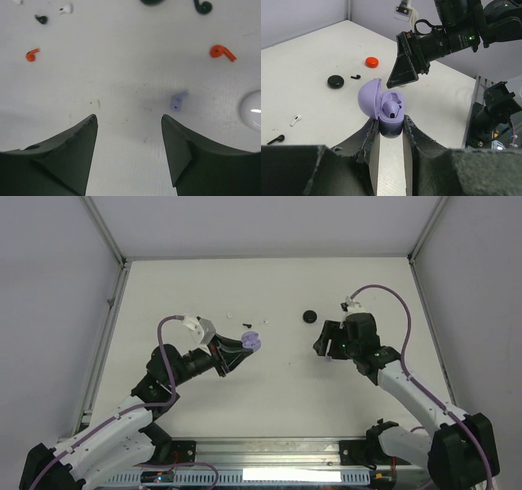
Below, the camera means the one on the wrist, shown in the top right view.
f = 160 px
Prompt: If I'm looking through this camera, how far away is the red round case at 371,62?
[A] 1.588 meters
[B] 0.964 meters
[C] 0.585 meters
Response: [C]

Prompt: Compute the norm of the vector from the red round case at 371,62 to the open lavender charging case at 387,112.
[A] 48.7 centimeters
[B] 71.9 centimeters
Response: [A]

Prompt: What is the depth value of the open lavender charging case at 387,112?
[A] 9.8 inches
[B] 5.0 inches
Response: [B]

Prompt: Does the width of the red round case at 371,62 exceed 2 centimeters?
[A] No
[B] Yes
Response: [B]

